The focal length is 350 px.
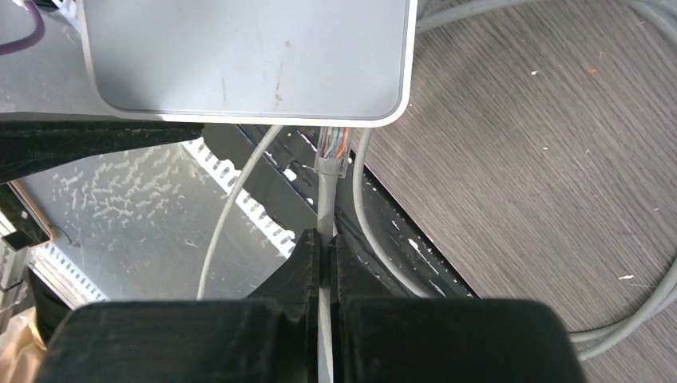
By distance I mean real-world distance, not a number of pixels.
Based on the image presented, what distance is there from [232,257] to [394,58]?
0.321m

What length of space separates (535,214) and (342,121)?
0.199m

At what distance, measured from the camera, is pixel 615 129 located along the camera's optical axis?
0.678 ft

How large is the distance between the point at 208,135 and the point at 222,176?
0.041 metres

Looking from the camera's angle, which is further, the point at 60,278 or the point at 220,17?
the point at 60,278

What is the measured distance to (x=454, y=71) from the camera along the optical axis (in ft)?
0.739

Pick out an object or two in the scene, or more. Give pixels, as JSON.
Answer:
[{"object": "clear plug", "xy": [334, 150]}, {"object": "grey cable", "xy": [326, 199]}]

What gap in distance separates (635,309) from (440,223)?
0.148m

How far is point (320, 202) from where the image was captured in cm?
13.0

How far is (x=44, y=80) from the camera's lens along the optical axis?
36.7cm

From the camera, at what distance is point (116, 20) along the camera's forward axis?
10.3 cm

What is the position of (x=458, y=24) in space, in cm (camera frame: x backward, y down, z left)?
(-21.3, -10.7, -7.7)

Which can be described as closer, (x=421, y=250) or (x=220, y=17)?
(x=220, y=17)

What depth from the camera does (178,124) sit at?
4.68 inches

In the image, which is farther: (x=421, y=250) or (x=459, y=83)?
(x=421, y=250)

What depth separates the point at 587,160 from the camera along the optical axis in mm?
219

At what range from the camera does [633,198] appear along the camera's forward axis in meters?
0.218

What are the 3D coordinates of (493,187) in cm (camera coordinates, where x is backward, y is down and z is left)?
(-24.7, -0.6, -11.5)
